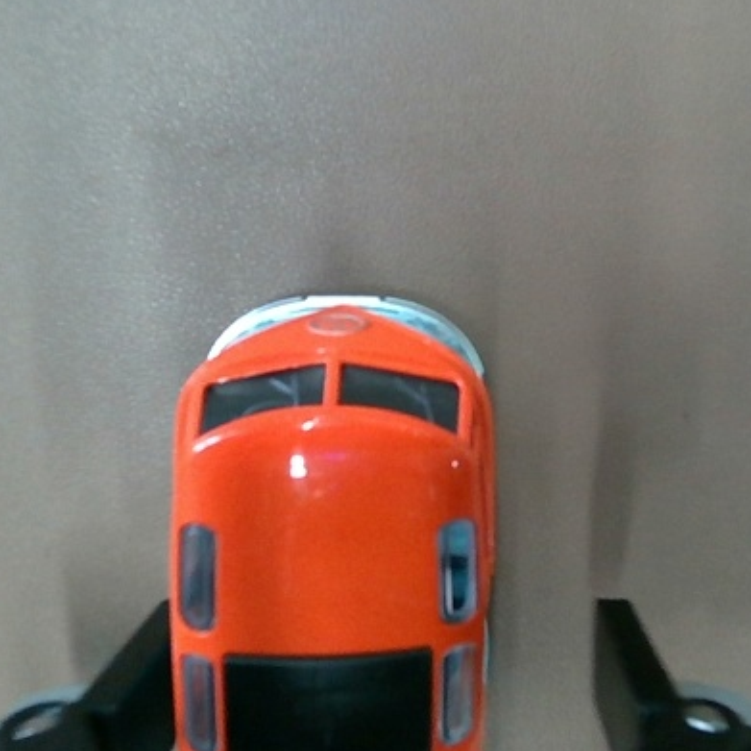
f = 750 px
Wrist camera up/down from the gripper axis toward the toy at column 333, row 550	Up
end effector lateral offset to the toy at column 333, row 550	0.4 cm to the left
